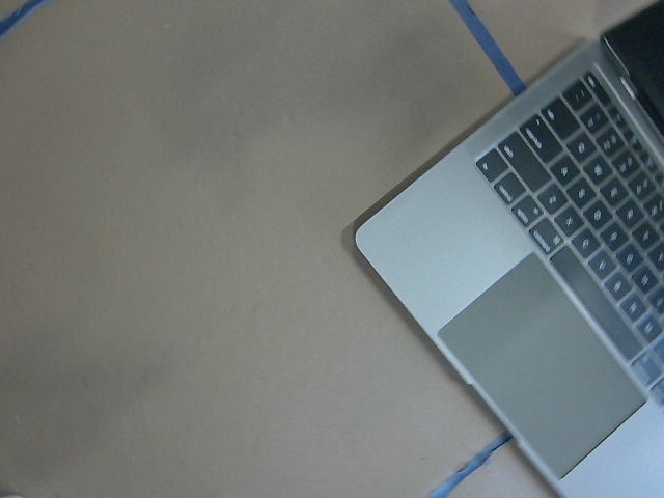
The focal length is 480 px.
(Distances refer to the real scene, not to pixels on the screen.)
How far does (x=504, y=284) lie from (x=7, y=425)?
326 millimetres

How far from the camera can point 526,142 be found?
1.043ft

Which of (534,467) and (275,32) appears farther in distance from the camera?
(534,467)

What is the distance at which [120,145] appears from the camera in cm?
29.3

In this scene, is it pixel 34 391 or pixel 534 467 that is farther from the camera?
pixel 534 467

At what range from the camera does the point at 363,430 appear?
0.319m

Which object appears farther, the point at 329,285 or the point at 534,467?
the point at 534,467

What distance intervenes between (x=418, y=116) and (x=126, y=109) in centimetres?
18.3

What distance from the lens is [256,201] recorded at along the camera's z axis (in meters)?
0.304

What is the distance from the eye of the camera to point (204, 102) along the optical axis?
298 millimetres

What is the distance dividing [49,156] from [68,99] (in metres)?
0.036

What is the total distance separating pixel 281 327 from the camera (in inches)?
12.20

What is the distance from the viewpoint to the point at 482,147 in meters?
0.316

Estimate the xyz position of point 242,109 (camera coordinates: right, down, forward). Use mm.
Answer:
(-56, -89, 301)

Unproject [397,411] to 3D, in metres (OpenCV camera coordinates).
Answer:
(0.044, 0.106, 0.321)

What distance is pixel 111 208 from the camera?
294mm

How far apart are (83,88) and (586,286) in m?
0.346

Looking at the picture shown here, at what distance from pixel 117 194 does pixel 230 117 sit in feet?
0.274

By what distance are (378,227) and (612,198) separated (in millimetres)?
161

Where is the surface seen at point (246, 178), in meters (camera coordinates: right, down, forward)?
(-0.054, -0.046, 0.303)

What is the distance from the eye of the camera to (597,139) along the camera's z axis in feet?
1.056
